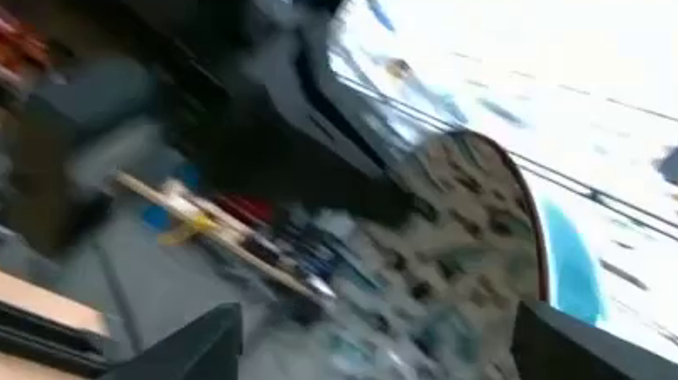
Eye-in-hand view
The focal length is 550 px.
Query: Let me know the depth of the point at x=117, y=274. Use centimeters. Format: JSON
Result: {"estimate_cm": 331.9}
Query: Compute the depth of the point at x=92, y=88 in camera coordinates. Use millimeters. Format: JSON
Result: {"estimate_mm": 139}
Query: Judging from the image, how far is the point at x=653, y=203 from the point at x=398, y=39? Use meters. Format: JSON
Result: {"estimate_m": 2.530}
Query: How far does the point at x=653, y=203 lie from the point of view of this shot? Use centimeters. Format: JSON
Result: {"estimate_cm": 355.2}
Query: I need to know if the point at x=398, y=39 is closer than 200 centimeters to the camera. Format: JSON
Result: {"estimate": false}
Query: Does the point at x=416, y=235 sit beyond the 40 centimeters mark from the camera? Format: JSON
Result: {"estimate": false}
